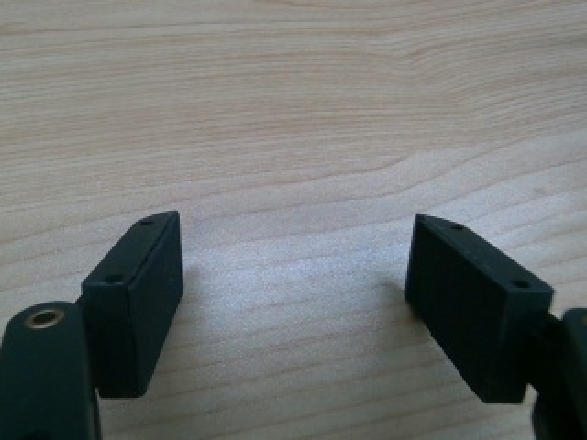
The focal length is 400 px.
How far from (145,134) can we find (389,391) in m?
0.108

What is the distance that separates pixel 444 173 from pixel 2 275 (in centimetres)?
13.8

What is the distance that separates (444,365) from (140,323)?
77 mm

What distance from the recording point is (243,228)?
0.388 ft

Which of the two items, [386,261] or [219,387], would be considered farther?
[386,261]

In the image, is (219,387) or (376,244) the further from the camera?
(376,244)

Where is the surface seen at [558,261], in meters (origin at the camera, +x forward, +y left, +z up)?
(0.123, -0.077, -0.012)

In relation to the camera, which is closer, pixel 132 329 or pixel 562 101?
pixel 132 329

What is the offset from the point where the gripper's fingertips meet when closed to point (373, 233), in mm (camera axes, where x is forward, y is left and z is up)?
(8, -24, 3)

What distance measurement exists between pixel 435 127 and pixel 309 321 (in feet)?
0.275

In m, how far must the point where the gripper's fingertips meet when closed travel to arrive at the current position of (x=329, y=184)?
0.027

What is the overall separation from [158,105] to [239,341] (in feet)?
0.291

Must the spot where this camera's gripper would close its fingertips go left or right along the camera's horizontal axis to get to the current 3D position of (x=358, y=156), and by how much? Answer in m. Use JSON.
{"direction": "right", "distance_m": 0.022}

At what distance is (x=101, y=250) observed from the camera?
0.363 feet

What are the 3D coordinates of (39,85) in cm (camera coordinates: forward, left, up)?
(13.9, 9.5, 5.0)

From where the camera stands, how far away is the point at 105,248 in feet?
0.364

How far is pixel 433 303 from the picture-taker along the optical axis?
8.7 cm

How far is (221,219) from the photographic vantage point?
11.9cm

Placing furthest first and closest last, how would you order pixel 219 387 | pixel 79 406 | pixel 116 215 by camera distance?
pixel 116 215 > pixel 219 387 > pixel 79 406

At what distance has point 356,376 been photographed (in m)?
0.101

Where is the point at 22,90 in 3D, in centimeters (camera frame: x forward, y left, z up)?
(13.7, 10.0, 4.8)

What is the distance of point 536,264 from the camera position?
121 mm

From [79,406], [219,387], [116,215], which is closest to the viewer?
[79,406]

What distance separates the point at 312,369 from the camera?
0.101 m

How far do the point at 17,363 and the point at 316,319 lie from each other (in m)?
0.071

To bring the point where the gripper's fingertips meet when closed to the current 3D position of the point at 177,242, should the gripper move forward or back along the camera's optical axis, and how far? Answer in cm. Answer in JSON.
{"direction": "back", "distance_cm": 2.6}

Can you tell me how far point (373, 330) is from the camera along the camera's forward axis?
107 millimetres
